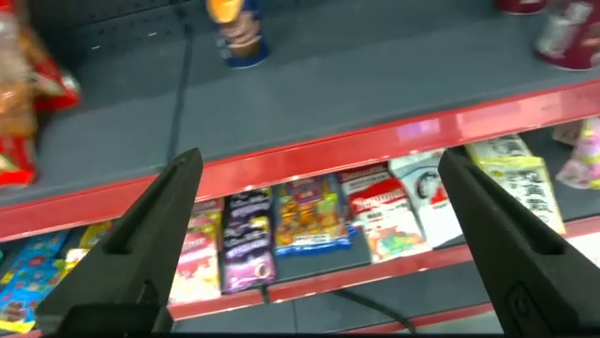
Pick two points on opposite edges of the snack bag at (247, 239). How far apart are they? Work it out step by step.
Physical size ≈ 11.4 cm
Opposite edges: (223, 241), (271, 239)
Size in pixels = sqrt((271 - 223)^2 + (241 - 239)^2) = 48 px
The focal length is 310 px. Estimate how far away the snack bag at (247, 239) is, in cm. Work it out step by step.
Distance from the camera = focal length * physical size / size in pixels = 310 * 11.4 / 48 = 73.6 cm
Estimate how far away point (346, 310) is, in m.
0.971
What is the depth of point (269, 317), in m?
0.986
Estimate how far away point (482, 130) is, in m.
0.321
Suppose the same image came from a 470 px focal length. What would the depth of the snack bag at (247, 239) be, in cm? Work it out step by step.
Distance from the camera = focal length * physical size / size in pixels = 470 * 11.4 / 48 = 111.6 cm
